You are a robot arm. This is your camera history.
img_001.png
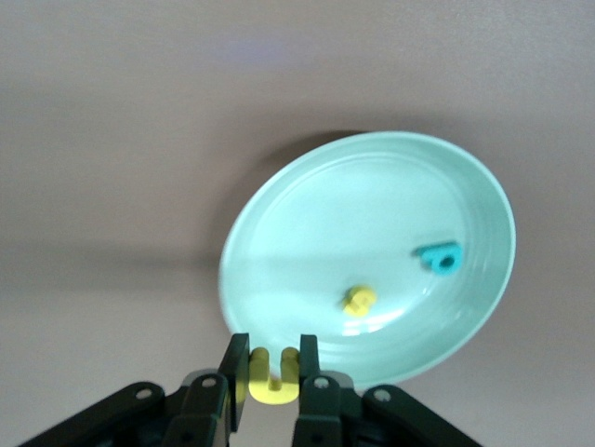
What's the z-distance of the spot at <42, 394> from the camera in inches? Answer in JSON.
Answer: {"value_in": 10.9}
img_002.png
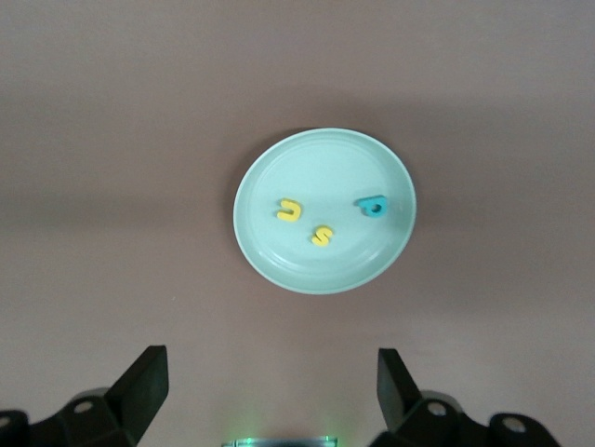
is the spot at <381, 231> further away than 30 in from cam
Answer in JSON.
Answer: {"value": false}
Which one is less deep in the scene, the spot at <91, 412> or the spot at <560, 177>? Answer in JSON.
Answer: {"value": "spot at <91, 412>"}
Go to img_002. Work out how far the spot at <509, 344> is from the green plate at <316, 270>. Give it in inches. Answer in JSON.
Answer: {"value_in": 12.5}
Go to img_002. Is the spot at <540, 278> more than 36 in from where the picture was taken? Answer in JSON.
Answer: {"value": false}
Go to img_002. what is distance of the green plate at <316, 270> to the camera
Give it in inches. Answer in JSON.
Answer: {"value_in": 17.1}
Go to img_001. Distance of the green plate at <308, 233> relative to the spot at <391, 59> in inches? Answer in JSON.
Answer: {"value_in": 4.6}
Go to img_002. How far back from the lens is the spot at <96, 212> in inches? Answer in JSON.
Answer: {"value_in": 15.7}
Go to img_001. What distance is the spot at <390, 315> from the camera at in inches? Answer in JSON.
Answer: {"value_in": 10.7}
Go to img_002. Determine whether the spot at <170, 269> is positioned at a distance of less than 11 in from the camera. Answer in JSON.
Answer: {"value": false}
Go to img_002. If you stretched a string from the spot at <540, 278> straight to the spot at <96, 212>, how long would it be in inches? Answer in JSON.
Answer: {"value_in": 21.8}
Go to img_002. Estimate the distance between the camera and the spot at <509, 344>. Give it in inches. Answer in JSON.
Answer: {"value_in": 20.3}
